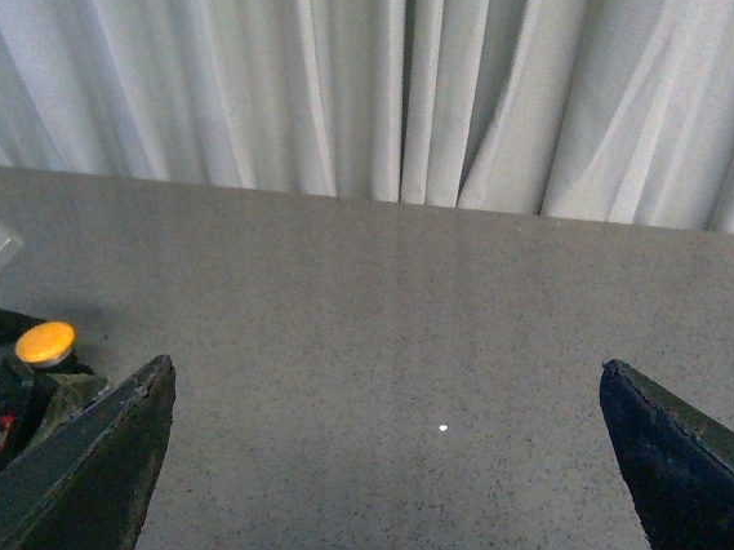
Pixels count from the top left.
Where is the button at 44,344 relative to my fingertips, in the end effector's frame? 21.7 cm to the left, 15.8 cm down, 19.8 cm forward.
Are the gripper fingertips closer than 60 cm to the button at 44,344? Yep.
